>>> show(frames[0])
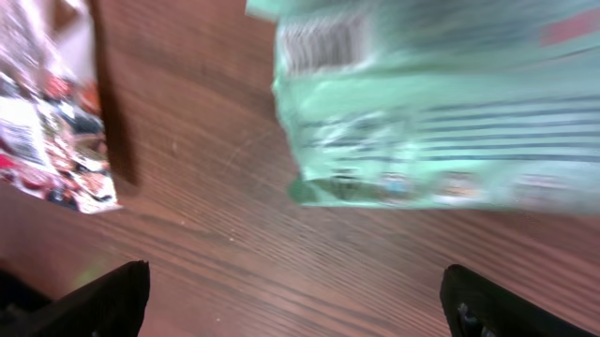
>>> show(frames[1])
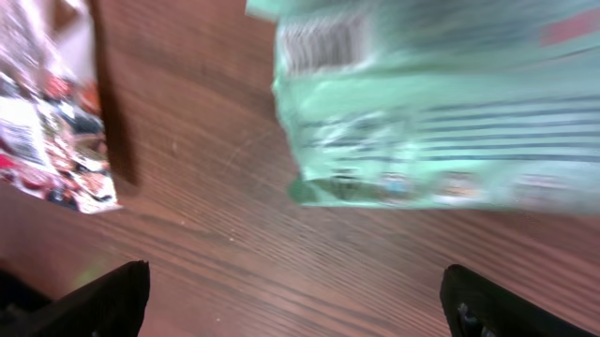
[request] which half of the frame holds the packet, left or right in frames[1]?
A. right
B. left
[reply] B
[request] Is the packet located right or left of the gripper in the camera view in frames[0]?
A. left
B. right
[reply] A
